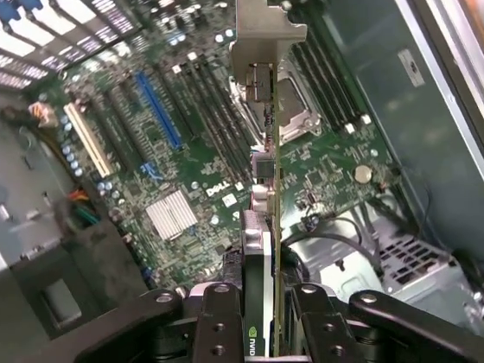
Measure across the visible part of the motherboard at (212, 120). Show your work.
True size ≈ 31.2 cm
Edge pixels: (88, 185), (340, 55)
Size in pixels = √((340 - 88)² + (185 - 55)²) = 284 px
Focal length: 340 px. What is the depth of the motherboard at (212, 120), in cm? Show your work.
Depth = focal length · true size / size in pixels = 340 · 31.2 / 284 = 37.4 cm
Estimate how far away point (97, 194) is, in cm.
36.7
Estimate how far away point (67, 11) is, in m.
0.275
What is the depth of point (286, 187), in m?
0.384
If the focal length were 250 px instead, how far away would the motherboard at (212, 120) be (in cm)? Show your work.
Depth = focal length · true size / size in pixels = 250 · 31.2 / 284 = 27.5 cm
